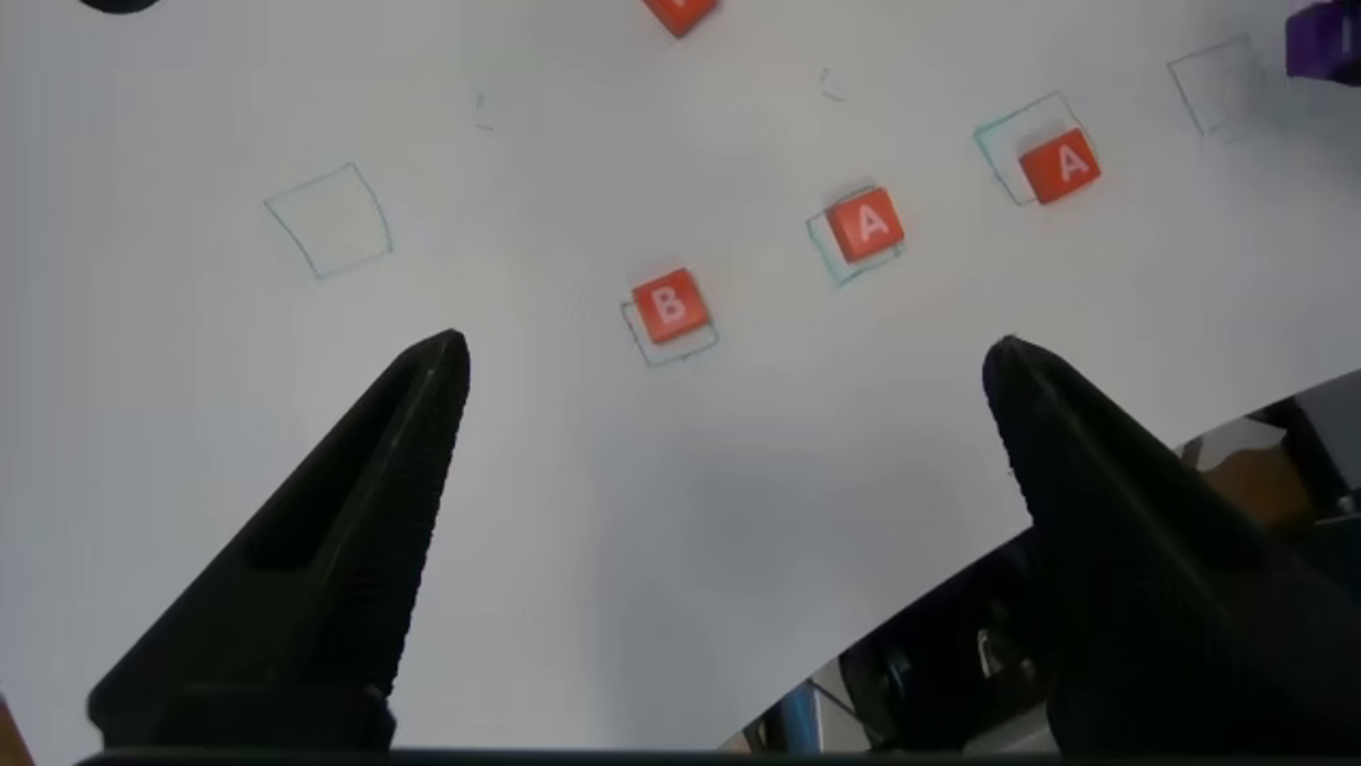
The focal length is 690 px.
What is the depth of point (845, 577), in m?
0.367
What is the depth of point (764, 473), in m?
0.365
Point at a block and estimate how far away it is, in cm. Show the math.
Location: (1060, 167)
Edges: (1048, 141), (1073, 191)
Span in the image = √((1073 − 1048)² + (191 − 141)²) = 56 px
Physical span ≈ 3.0 cm
Distance from the camera = focal length × physical span / span in the image = 690 × 3.0 / 56 = 37.0 cm
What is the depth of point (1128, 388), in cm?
38.1
